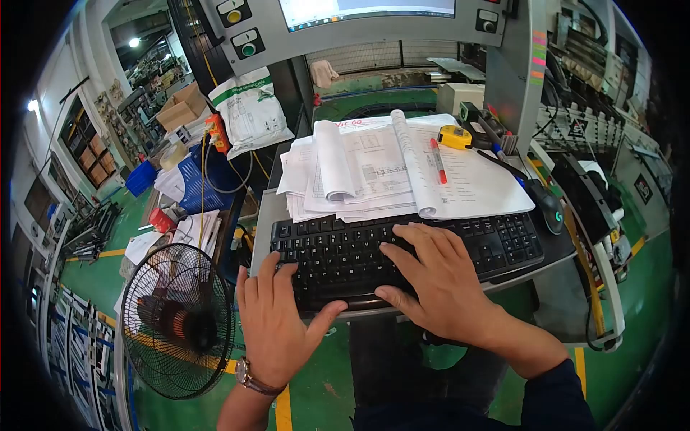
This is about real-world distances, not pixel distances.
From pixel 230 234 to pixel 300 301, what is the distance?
763 mm

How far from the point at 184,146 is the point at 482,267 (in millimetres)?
1025

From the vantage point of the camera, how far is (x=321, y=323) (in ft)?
0.803

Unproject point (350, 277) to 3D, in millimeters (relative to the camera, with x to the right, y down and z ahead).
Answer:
(-1, 80, 290)

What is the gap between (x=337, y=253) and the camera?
31.0cm

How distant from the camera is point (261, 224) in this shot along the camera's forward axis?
385 mm

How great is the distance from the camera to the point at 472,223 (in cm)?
29.9

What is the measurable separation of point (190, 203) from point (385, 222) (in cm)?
93.1

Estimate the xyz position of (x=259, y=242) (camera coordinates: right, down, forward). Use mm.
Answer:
(-160, 44, 363)

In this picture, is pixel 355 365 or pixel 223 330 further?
pixel 355 365

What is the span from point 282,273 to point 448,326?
0.203m

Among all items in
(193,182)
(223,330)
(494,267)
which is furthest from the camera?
(193,182)

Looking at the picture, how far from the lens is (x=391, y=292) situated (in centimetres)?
25.0

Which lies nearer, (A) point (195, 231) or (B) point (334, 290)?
(B) point (334, 290)

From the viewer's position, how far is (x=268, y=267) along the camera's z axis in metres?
0.257

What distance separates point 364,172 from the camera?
38.2cm

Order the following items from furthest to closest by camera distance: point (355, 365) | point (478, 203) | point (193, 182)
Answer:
point (193, 182) → point (355, 365) → point (478, 203)

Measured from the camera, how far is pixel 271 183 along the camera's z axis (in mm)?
460

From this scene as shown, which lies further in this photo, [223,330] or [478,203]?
[223,330]

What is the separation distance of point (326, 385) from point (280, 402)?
0.348 meters

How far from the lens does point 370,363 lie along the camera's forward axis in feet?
1.800

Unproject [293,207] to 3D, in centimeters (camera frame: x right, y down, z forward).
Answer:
(-9.6, -1.7, 36.5)

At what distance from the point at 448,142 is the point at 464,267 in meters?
0.283
